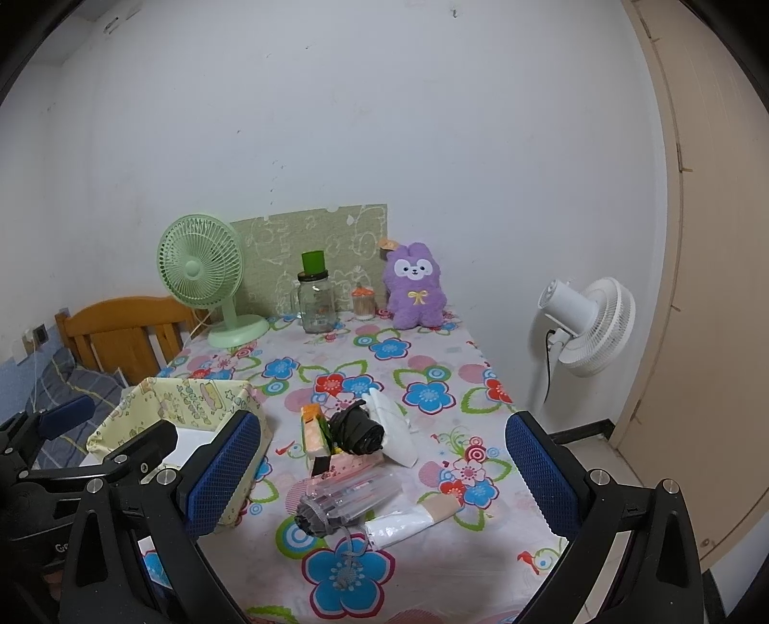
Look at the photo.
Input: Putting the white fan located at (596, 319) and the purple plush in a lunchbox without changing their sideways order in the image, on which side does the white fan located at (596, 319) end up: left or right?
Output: Right.
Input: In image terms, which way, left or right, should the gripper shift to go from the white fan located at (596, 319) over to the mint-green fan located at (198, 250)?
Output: Left.
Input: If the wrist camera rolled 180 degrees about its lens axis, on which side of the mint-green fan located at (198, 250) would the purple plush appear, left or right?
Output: Left.
